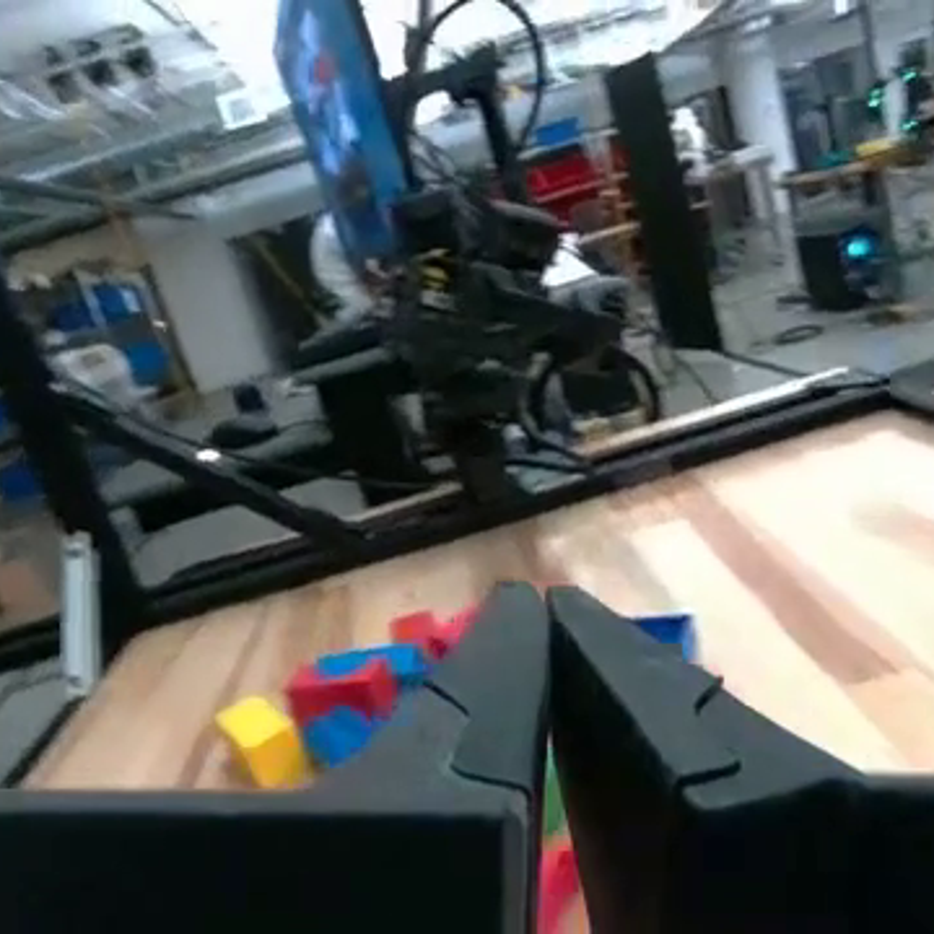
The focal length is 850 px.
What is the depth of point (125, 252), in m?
5.014
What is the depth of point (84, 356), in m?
4.866
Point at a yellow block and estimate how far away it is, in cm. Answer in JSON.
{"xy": [260, 730], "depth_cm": 47.6}
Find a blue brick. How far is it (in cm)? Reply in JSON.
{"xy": [406, 660], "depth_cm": 52.8}
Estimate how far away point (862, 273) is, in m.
4.908
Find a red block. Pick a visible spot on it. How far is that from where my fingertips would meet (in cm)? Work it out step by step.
Where the fingertips would meet: at (551, 617), depth ~ 10.9 cm
Red block: at (364, 691), depth ~ 49.9 cm
Forward = object depth - fingertip depth = 49.9 - 10.9 = 39.0 cm
Right of the fingertips ~ -7.2 cm
Down from the fingertips ~ 11.0 cm
Total distance = sqrt(forward**2 + right**2 + down**2) = sqrt(39.0**2 + (-7.2)**2 + 11.0**2) = 41.2 cm
